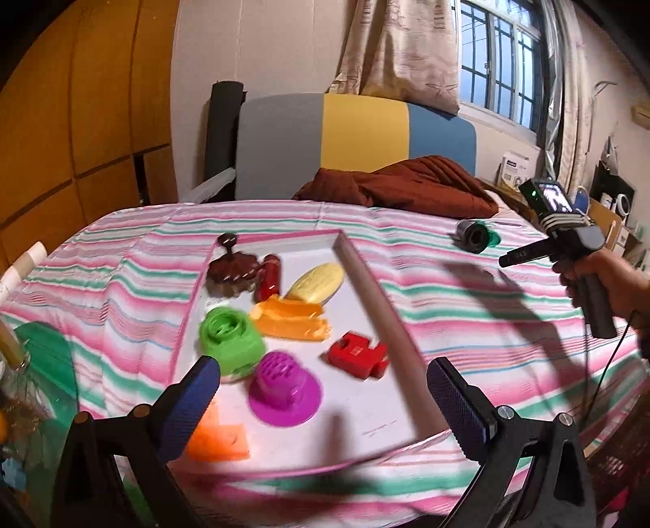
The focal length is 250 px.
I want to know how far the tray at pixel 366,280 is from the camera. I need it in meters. Approximately 0.276 meters.
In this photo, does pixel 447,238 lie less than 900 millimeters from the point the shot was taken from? Yes.
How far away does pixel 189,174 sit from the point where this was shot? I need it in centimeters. Approximately 123.6 centimeters.
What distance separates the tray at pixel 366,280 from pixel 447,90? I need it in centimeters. Approximately 111.7 centimeters.
